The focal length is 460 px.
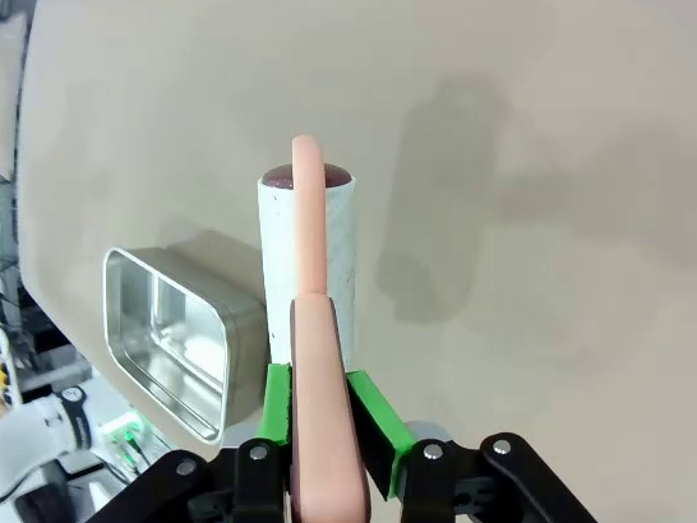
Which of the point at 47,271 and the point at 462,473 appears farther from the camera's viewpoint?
the point at 47,271

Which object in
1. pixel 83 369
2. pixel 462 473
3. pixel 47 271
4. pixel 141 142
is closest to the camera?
pixel 462 473

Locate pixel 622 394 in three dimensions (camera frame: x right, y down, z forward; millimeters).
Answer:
(156, 74, 224)

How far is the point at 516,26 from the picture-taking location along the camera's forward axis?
22.9 cm

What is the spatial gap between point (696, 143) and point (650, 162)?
0.096 feet

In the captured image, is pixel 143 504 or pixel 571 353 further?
pixel 571 353

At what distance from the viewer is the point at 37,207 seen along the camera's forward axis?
25.27 inches

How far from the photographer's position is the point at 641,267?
0.21 metres

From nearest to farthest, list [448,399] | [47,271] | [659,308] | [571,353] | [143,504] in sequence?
[143,504] < [659,308] < [571,353] < [448,399] < [47,271]

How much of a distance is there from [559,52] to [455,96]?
0.223 feet

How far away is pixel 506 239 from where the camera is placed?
254 millimetres

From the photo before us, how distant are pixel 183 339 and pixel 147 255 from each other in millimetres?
99

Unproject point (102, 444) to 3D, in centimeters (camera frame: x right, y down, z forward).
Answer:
(-46.7, 34.6, 74.7)

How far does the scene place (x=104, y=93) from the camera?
473mm

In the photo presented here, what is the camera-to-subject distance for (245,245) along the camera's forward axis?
1.212ft

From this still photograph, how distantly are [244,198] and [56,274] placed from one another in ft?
1.50

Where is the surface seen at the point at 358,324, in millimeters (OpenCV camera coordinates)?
(7, 44, 319)

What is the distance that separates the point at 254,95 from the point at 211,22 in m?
0.10

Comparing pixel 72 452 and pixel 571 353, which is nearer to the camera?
pixel 571 353

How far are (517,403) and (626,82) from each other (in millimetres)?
196

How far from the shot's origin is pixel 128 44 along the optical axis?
0.43 m

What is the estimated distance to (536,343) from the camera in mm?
251

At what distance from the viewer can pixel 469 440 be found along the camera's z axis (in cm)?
28.1
